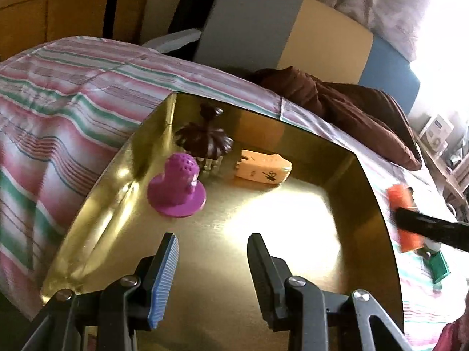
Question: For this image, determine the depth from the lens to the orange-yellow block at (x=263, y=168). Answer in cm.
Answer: 24.4

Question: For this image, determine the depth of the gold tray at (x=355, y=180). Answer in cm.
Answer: 26.5

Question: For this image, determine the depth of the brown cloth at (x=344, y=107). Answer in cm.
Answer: 46.6

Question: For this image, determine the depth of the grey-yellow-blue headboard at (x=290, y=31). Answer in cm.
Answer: 78.0

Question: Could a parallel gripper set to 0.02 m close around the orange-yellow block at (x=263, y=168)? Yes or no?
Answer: No.

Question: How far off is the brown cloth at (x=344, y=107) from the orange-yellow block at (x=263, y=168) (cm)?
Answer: 39.0

